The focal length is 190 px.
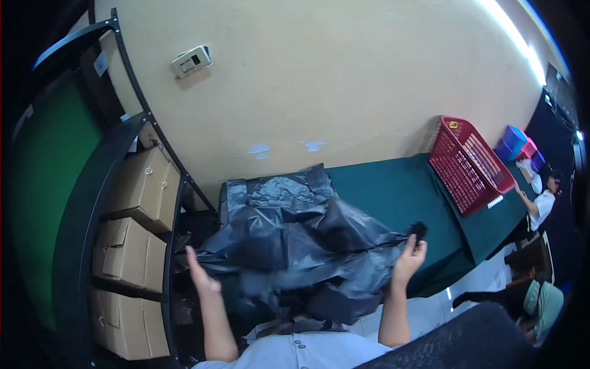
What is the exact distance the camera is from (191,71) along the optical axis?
45.1 centimetres

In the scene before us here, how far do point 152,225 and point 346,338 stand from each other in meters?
0.685

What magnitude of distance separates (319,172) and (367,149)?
28.1cm

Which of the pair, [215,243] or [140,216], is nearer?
[215,243]

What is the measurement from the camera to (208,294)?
327 mm

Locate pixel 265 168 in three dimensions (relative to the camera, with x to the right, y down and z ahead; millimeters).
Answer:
(-163, -96, 927)

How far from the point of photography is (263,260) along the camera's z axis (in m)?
0.345

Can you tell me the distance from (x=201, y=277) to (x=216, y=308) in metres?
0.080

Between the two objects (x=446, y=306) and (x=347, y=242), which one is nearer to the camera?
(x=347, y=242)

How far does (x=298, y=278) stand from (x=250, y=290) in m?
0.097

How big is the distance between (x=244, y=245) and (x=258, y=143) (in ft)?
1.868

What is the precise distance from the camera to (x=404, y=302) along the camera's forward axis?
1.067 feet

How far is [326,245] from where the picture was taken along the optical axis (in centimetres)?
35.0

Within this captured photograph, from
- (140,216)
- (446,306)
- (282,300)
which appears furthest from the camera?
(446,306)

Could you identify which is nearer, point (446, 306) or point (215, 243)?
point (215, 243)

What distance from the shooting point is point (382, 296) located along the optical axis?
13.80 inches

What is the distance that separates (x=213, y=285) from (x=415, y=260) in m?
0.457

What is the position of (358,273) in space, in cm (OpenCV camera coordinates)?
(12.4, 17.7, 34.3)

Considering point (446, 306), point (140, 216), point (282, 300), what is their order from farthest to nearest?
point (446, 306) > point (140, 216) > point (282, 300)

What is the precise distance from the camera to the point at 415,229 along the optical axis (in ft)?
1.196

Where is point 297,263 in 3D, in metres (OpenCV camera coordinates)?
(-0.001, 0.148, 0.344)

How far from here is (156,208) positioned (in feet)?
1.831

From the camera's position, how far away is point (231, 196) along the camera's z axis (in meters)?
0.846
